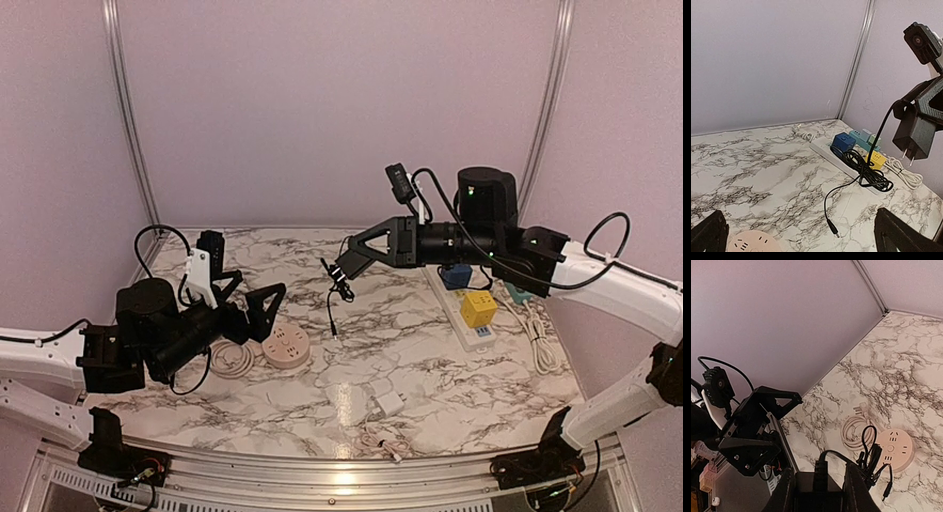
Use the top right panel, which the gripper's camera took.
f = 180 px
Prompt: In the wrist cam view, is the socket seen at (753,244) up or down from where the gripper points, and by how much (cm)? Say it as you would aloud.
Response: Twenty-two centimetres down.

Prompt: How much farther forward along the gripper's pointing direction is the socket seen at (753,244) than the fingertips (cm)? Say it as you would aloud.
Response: Ten centimetres.

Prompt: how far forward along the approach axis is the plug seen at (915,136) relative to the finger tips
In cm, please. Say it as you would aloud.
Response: Six centimetres.

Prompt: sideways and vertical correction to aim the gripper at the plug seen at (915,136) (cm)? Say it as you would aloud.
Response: Eleven centimetres right and two centimetres up.

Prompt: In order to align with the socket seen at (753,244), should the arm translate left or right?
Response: Left.

